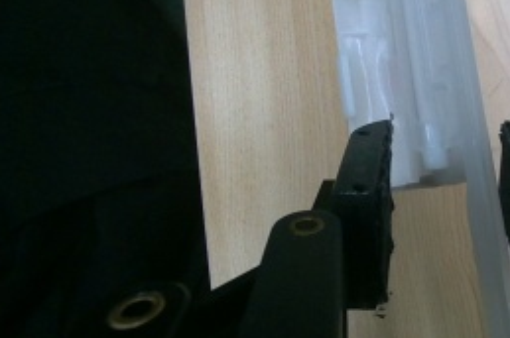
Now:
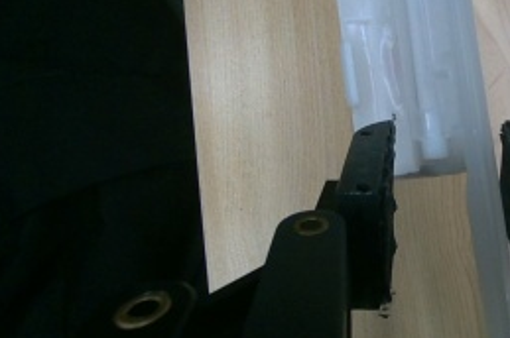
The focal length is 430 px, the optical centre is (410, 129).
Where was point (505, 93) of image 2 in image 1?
[504, 102]
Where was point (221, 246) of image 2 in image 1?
[224, 259]
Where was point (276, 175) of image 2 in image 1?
[279, 187]
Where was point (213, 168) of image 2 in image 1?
[216, 181]
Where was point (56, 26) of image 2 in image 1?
[58, 43]
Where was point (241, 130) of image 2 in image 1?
[243, 143]
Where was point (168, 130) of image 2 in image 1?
[170, 144]
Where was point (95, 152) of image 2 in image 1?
[98, 167]
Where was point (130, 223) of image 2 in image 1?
[133, 237]
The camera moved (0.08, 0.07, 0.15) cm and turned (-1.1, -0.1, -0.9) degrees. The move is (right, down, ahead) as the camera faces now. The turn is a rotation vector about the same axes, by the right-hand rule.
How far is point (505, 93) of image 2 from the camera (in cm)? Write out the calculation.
In image 1: (504, 102)
Lens distortion: small
Without the rotation = (504, 102) rotated by (1.1, 0.1, 0.9) degrees = (505, 95)
Shift in y = 95 − 93 = 2 px, too small to triangulate
Estimated depth ≈ 17.4 cm
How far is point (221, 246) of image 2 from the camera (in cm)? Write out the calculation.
In image 1: (224, 259)
Lens distortion: small
Without the rotation = (224, 259) rotated by (1.1, 0.1, 0.9) degrees = (224, 247)
Shift in x = 224 − 221 = 3 px, too small to triangulate
Estimated depth ≈ 18.4 cm
